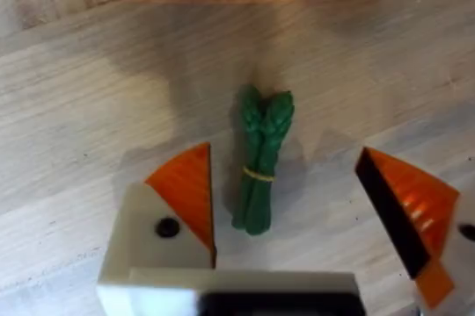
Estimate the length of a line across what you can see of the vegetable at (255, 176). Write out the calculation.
Real span ≈ 9.7 cm
Opposite edges: (246, 232), (268, 96)
Span in pixels = sqrt((268 - 246)^2 + (232 - 96)^2) = 138 px
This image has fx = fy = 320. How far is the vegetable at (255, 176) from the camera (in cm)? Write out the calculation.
Distance = focal length * real span / span in pixels = 320 * 9.7 / 138 = 22.5 cm
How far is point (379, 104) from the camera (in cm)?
24.9
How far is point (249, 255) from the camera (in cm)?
24.7
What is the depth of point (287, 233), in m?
0.251
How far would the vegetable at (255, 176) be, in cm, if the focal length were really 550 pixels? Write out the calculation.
Distance = focal length * real span / span in pixels = 550 * 9.7 / 138 = 38.7 cm
